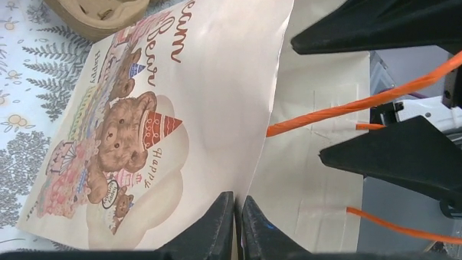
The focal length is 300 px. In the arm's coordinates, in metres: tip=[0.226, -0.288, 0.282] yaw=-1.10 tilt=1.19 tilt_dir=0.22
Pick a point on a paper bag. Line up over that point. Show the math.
Paper bag: at (162, 132)
Going straight down, the gripper lands at: (125, 222)
Error right in the picture: about -0.029 m (as if seen from straight overhead; perspective puts the point's pixel right of the landing spot)
Error up in the picture: about 0.040 m
Picture right, in the arm's axes = (cos(yaw), sin(yaw)) = (cos(-1.10), sin(-1.10)) = (0.454, -0.891)
Picture up, in the arm's axes = (-sin(yaw), cos(yaw)) = (0.891, 0.454)
Move = error right * picture right + error up * picture up = -0.029 * (0.454, -0.891) + 0.040 * (0.891, 0.454) = (0.022, 0.044) m
New position = tip + move = (0.226, -0.288) + (0.022, 0.044) = (0.248, -0.244) m
Distance to move = sqrt(0.022^2 + 0.044^2) = 0.049 m
Already lined up (within 0.02 m)? 0.049 >= 0.02, so no
